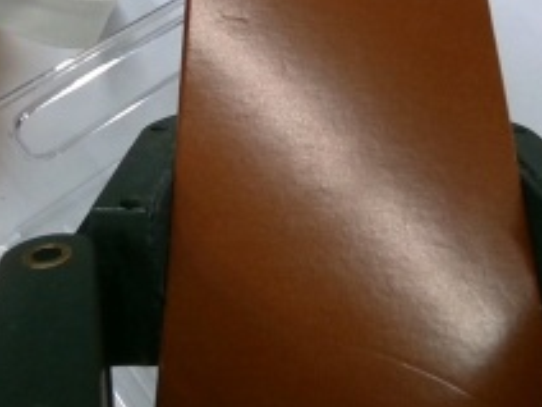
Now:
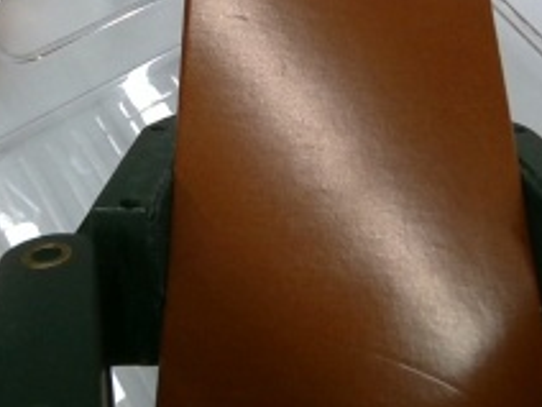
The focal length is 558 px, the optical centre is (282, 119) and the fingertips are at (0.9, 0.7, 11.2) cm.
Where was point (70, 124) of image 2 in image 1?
[86, 208]
